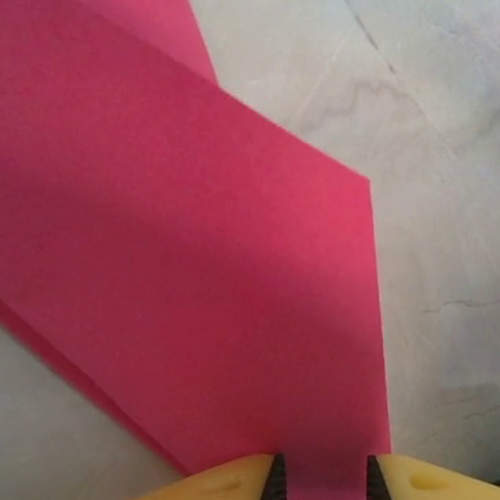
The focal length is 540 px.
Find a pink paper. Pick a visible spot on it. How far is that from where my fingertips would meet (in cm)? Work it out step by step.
Where the fingertips would meet: pixel (326, 481), depth ~ 9.3 cm
Pink paper: pixel (168, 244), depth ~ 9.5 cm
Forward = object depth - fingertip depth = 9.5 - 9.3 = 0.2 cm
Right of the fingertips ~ -2.8 cm
Down from the fingertips ~ -4.1 cm
Straight-line distance = sqrt(forward**2 + right**2 + down**2) = sqrt(0.2**2 + (-2.8)**2 + (-4.1)**2) = 5.0 cm
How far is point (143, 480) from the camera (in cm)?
9.2
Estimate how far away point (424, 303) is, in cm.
14.3
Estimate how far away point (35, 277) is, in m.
0.082
